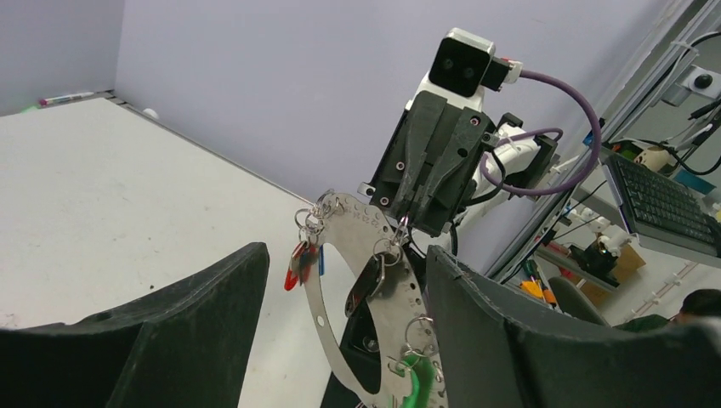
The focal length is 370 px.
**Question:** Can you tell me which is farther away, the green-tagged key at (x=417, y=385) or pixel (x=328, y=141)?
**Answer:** pixel (x=328, y=141)

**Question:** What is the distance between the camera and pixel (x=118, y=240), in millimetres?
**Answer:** 541

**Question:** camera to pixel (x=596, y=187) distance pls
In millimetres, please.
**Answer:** 766

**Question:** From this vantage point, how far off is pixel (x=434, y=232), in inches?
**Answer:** 10.3

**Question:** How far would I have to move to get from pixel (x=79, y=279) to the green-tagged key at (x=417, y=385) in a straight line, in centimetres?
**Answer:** 46.5

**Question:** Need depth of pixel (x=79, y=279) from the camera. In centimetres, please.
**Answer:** 46.6

